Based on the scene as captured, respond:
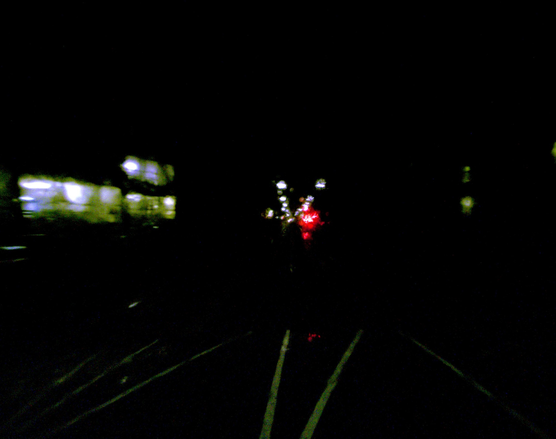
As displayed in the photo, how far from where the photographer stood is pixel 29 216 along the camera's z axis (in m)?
13.0

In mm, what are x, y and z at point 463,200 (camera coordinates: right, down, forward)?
(21290, -2125, 23608)

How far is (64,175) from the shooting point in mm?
14204

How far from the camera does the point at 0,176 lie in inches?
492

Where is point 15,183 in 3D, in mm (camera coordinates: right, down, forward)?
(-12866, -1765, 11424)

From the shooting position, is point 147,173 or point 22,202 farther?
point 147,173

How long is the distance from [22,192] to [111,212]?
17.6ft

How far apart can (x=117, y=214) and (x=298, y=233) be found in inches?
619

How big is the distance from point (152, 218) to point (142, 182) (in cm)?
435

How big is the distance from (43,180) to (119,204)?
4.12 meters

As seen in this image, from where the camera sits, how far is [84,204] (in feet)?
49.4

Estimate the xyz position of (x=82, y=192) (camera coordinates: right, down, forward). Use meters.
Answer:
(-15.79, -2.18, 18.51)

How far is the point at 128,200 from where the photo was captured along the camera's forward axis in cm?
1728

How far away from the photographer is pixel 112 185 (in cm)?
1638

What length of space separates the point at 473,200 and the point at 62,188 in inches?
1464

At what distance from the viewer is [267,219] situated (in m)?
57.1

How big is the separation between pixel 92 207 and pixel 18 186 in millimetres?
3990

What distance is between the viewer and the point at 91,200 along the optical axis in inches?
606

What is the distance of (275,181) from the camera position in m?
25.5
